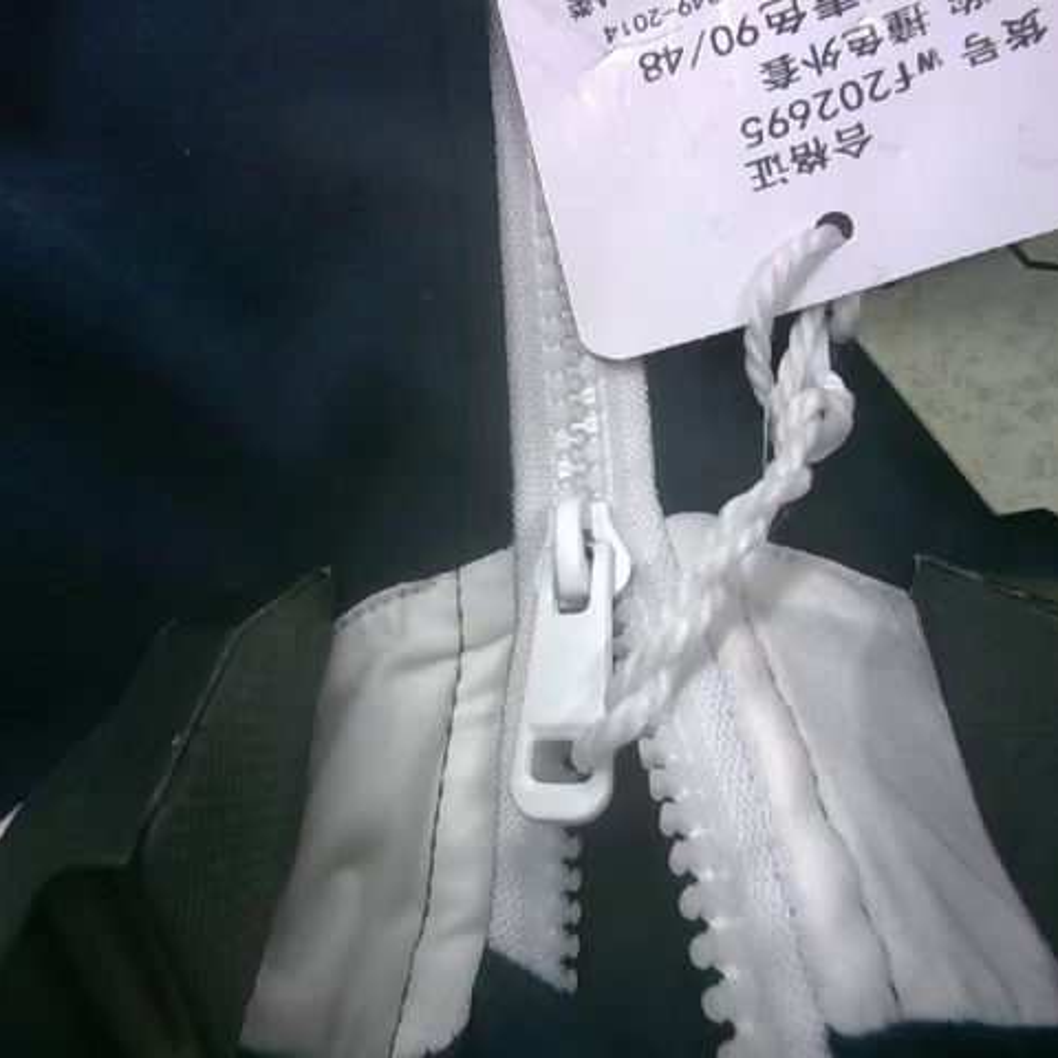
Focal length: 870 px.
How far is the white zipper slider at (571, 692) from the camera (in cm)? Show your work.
True size ≈ 3.3 cm
Endpoints: (558, 823), (591, 503)
Size in pixels = √((591 - 558)² + (823 - 503)²) = 322 px
Distance = focal length × true size / size in pixels = 870 × 3.3 / 322 = 8.9 cm
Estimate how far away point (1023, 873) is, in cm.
8.2
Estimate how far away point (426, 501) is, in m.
0.102
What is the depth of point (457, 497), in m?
0.102
